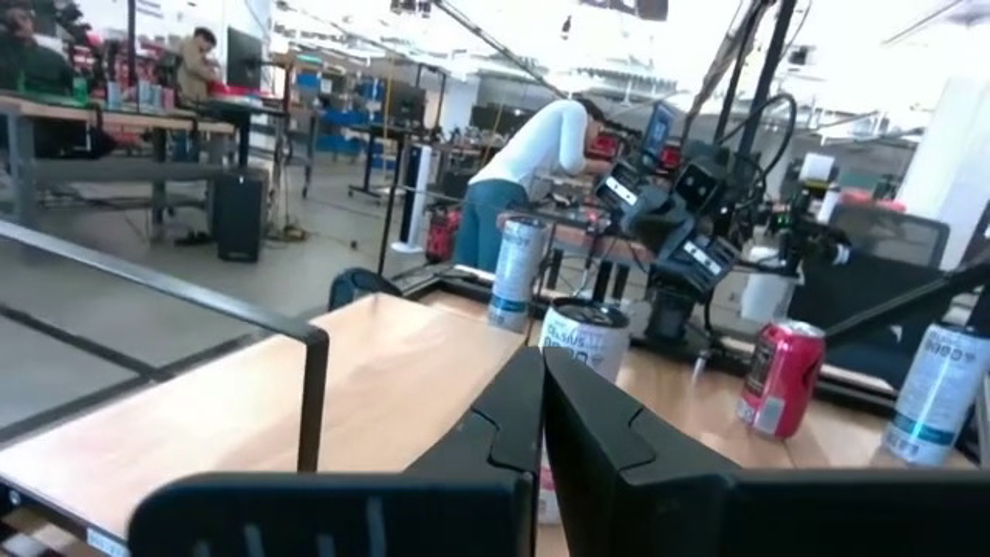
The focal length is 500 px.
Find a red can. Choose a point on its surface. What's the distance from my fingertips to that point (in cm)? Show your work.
Where the fingertips would meet: pixel (545, 371), depth ≈ 11.0 cm
Red can: pixel (789, 353), depth ≈ 51.7 cm
Ahead = object depth − fingertip depth = 51.7 − 11.0 = 40.7 cm
Right of the fingertips ≈ 29.2 cm
Down from the fingertips ≈ 5.3 cm
Straight-line distance = √(ahead² + right² + down²) = √(40.7² + 29.2² + 5.3²) = 50.4 cm
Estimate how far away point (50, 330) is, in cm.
206.8
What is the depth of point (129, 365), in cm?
194.1
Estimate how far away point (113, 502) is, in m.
0.251
